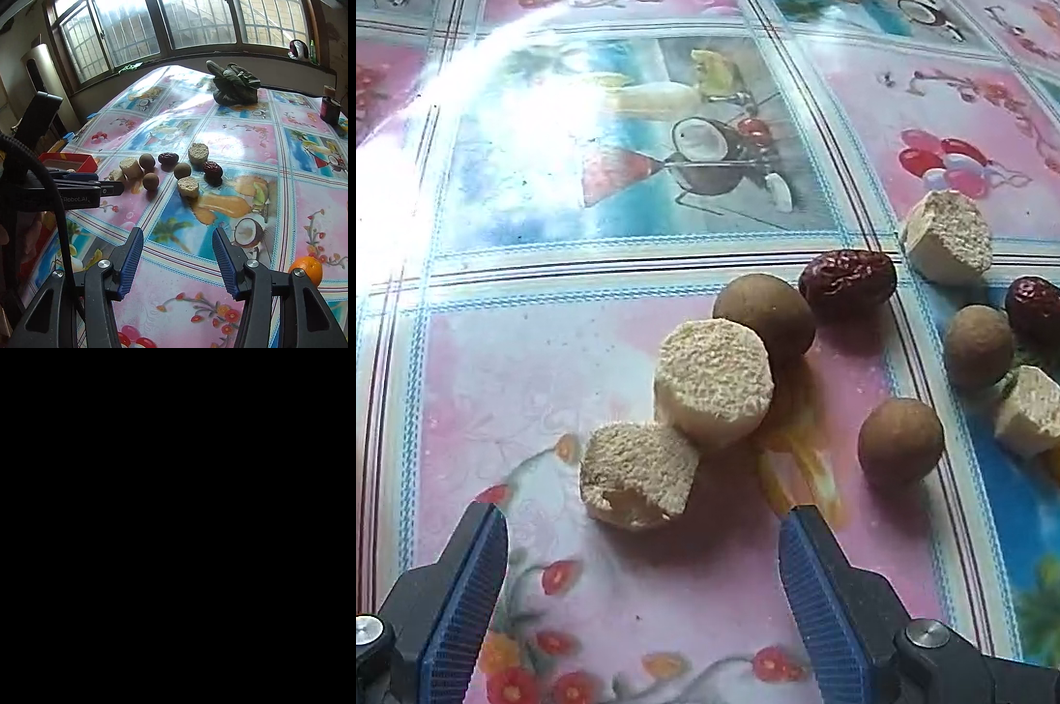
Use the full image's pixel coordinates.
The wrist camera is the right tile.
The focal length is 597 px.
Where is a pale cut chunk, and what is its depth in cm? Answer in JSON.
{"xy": [639, 473], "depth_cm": 12.7}
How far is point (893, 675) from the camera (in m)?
0.07
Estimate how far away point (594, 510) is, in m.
0.13
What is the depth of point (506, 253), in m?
0.17
